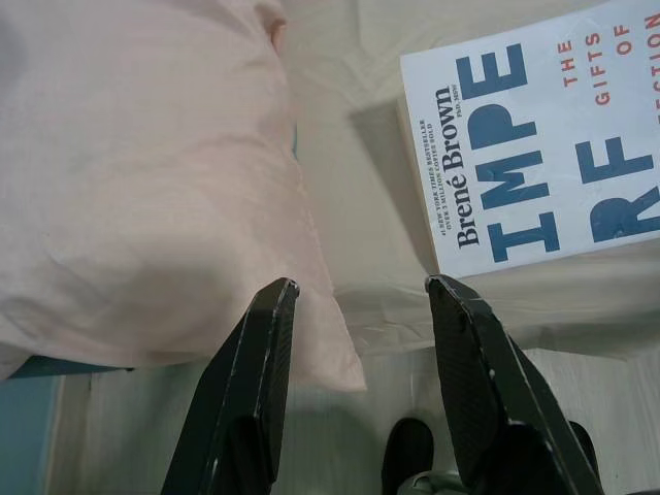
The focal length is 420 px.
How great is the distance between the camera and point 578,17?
25.0cm

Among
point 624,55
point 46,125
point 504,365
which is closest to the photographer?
point 504,365

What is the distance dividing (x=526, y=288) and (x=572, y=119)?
112 millimetres

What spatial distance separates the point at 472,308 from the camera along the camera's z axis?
0.287 ft

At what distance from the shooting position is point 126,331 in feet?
0.767

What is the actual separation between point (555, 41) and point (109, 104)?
261 millimetres

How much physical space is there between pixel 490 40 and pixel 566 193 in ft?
0.352

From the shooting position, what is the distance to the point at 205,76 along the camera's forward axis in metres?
0.242

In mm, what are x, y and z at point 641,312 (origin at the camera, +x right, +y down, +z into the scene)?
(217, 46, 291)

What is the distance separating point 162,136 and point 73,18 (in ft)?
0.279

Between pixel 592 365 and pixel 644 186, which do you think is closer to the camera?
pixel 644 186

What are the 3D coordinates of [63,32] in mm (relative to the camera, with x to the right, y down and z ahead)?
(-147, -116, 223)

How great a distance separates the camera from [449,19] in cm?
32.8

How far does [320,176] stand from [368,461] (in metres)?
0.554

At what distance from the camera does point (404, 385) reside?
0.719m

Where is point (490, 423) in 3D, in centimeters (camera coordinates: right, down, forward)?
(2.7, 3.0, 7.1)

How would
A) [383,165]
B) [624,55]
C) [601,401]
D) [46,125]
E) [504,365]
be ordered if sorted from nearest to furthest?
[504,365] → [46,125] → [624,55] → [383,165] → [601,401]

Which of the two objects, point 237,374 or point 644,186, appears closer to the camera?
point 237,374

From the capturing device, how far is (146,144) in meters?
0.217

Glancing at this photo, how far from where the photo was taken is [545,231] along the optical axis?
268 millimetres

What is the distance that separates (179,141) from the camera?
0.223 m

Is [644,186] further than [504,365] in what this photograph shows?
Yes

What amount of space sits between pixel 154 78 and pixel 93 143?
5.0 centimetres
